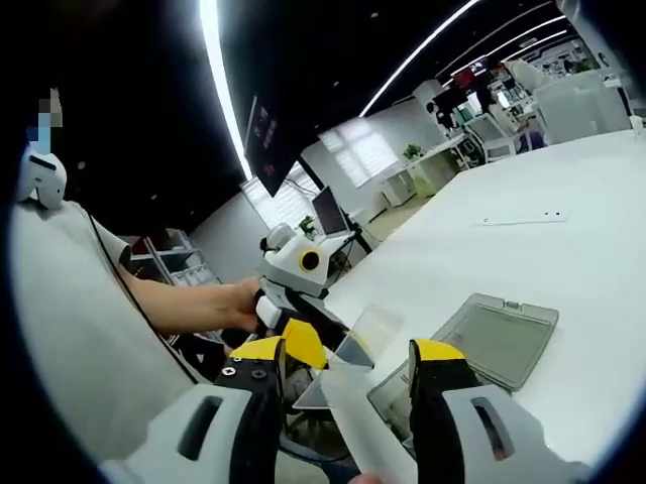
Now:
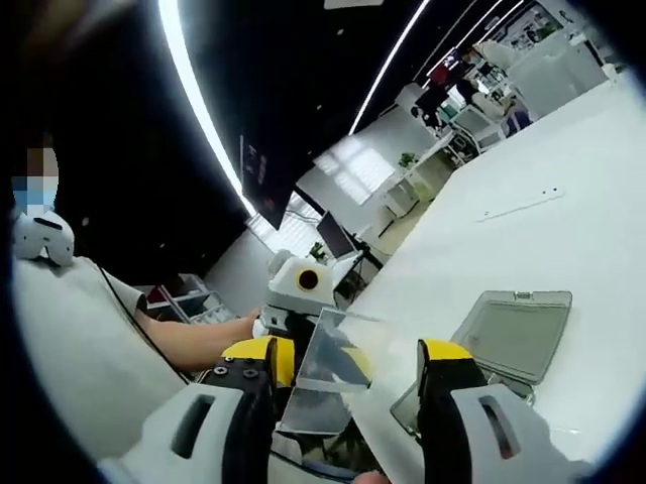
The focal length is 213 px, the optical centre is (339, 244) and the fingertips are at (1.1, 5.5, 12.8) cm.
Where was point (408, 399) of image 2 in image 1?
[386, 387]
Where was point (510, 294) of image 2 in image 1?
[499, 301]
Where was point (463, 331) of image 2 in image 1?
[449, 328]
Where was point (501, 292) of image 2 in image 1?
[490, 298]
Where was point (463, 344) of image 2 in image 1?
[450, 342]
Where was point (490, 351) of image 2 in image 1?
[475, 353]
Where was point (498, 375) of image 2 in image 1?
[481, 377]
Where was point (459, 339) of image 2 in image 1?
[444, 335]
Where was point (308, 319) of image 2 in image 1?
[302, 297]
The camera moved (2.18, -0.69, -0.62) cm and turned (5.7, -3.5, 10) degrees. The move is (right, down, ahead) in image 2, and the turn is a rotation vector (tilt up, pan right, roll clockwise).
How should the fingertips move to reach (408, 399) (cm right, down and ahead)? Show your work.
Same point in image 1: (386, 387)
Lens distortion: too large to triangulate
Estimated depth ~ 22.9 cm
Right of the camera ~ 9.6 cm
Down from the camera ~ 21.8 cm
From the fingertips = (right, down, depth) - fingertips = (9.6, 21.8, 22.9) - (1.1, 5.5, 12.8) = (8.5, 16.3, 10.1) cm
Between the fingers? no
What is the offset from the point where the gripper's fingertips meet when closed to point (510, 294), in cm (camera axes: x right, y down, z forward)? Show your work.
Same point in image 1: (499, 301)
Lens distortion: large, but it mostly cancels out here
With the camera's turn undone = (499, 301) rotated by (-5.7, 3.5, -10) degrees = (535, 295)
Shift in x = 535 - 510 = 25 px
Pixels from centre = 535 - 339 = 196 px
Depth = (focal length * move right - pixels from centre * move ahead) / shift = (213 * 2.18 - 196 * (-0.62)) / 25 = (464.34 - (-121.52)) / 25 = 585.86 / 25 = 23.4 cm
Right of the camera ~ 25.2 cm
Down from the camera ~ 7.4 cm
From the fingertips = (right, down, depth) - fingertips = (25.2, 7.4, 23.4) - (1.1, 5.5, 12.8) = (24.1, 1.9, 10.6) cm
Between the fingers? no
